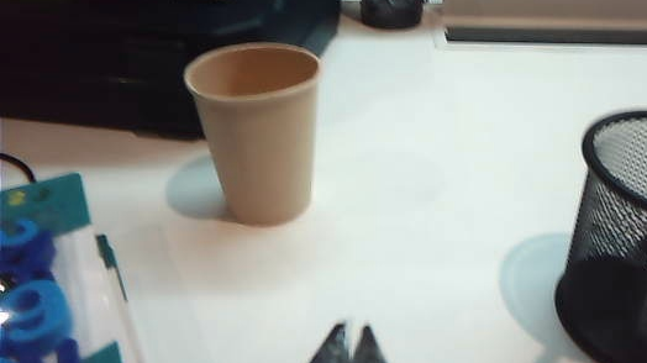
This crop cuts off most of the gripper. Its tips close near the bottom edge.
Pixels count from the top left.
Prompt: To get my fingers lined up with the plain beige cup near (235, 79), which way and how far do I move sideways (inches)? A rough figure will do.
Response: 4 in to the left

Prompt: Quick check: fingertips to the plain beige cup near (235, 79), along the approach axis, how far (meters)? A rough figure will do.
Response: 0.25 m

